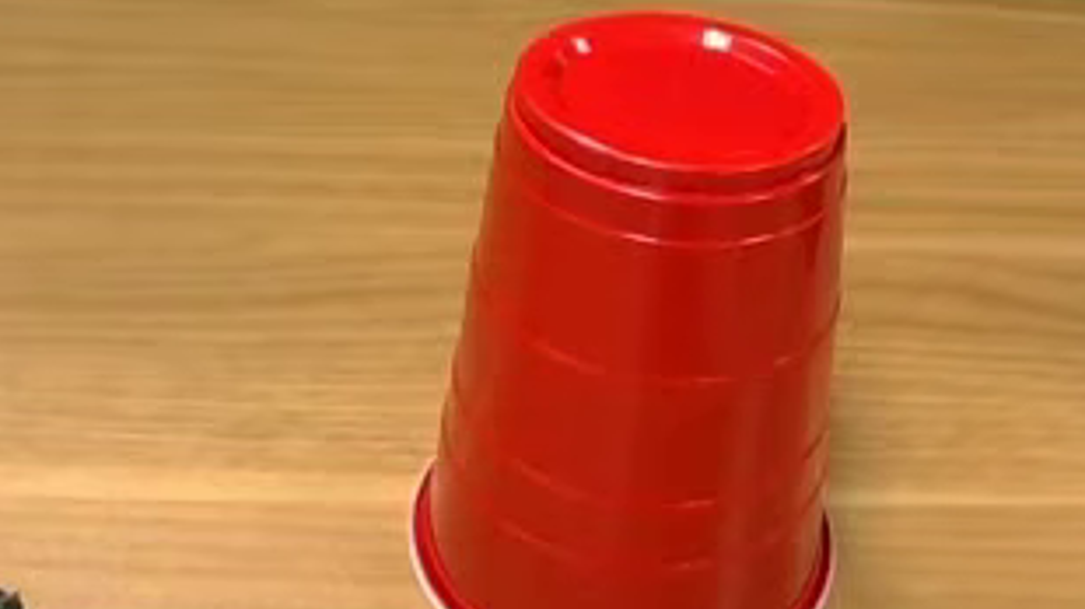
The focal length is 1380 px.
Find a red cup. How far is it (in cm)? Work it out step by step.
Pixel: (617, 519)
Opposite edges: (458, 351), (832, 363)
Size in pixels = sqrt((832 - 458)^2 + (363 - 351)^2) = 374 px
True size: about 7.2 cm
Depth = focal length * true size / size in pixels = 1380 * 7.2 / 374 = 26.6 cm
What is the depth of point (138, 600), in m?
0.28
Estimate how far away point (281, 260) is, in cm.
37.9
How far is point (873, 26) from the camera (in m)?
0.56
